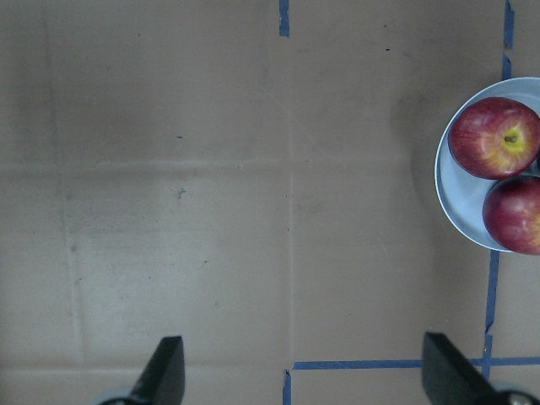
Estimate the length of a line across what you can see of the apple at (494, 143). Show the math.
True span: about 7.7 cm
Endpoints: (494, 97), (494, 179)
Span in pixels = 179 - 97 = 82 px
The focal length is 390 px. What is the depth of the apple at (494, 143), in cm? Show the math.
Distance from the camera = focal length * true span / span in pixels = 390 * 7.7 / 82 = 36.6 cm
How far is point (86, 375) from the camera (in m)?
0.463
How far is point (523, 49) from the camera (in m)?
0.411
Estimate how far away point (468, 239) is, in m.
0.442
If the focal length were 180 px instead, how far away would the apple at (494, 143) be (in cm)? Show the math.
Distance from the camera = focal length * true span / span in pixels = 180 * 7.7 / 82 = 16.9 cm
